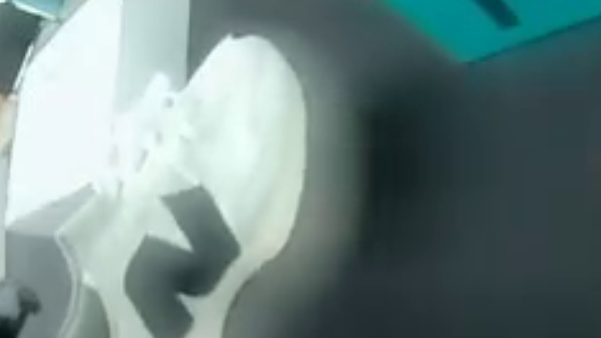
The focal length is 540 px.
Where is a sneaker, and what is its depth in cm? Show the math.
Location: (195, 203)
Edges: (93, 193), (249, 275)
Apparent size = √((249 − 93)² + (275 − 193)²) = 176 px
True size ≈ 11.5 cm
Distance = focal length × true size / apparent size = 540 × 11.5 / 176 = 35.3 cm
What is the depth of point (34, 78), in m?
0.824
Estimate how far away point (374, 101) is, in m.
0.423
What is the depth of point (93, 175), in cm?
57.1
